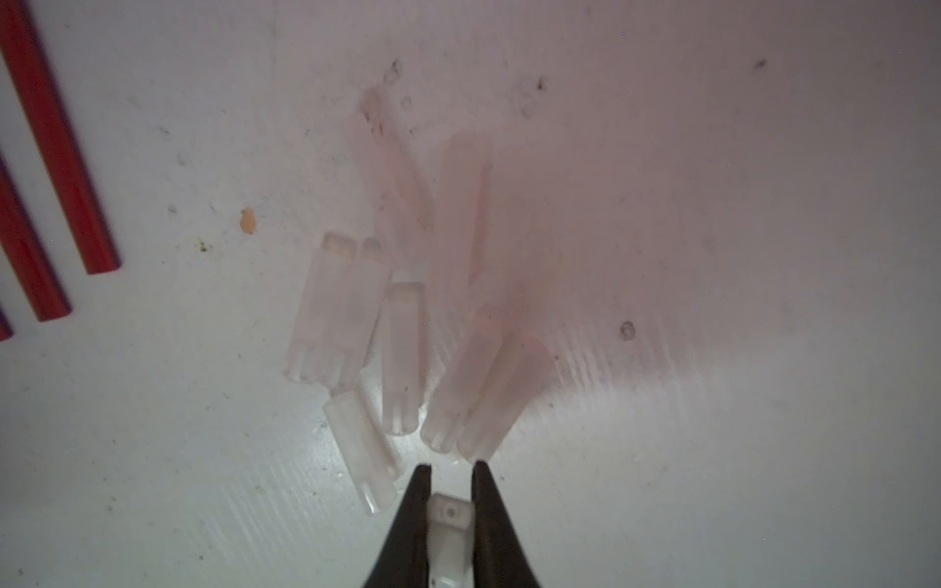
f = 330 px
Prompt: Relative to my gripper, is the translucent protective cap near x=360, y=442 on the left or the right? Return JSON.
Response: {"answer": "left"}

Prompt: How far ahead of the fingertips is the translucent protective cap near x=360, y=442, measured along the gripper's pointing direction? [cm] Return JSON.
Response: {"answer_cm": 2.7}

